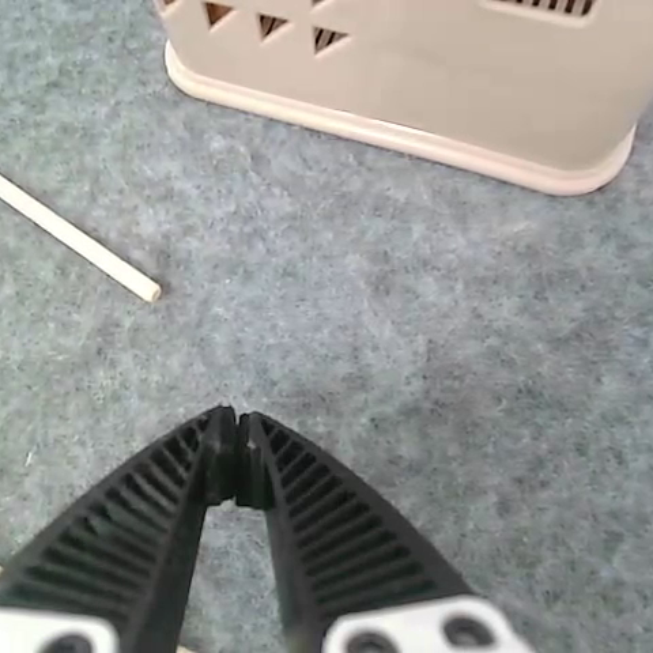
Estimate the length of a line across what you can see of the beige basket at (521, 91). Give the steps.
True size ≈ 12.7 cm
Edge pixels: (197, 97), (650, 97)
Size in pixels = 650 − 197 = 453 px
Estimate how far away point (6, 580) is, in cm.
7.9
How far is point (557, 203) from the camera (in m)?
0.175
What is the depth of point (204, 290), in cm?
17.6
